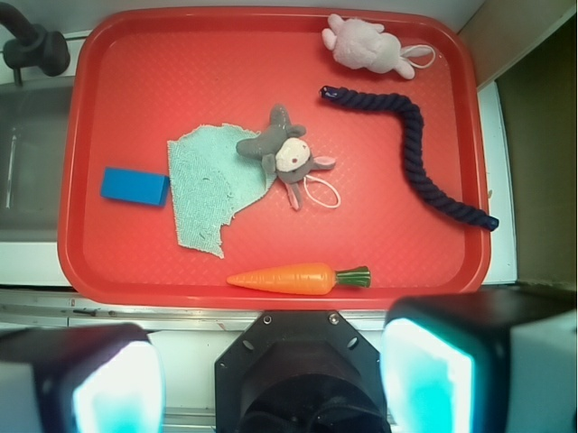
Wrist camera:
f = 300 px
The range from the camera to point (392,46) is 256 mm.
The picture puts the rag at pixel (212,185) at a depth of 278 mm.
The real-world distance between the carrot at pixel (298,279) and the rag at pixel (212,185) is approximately 116 mm.
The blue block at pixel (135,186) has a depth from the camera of 273 mm.
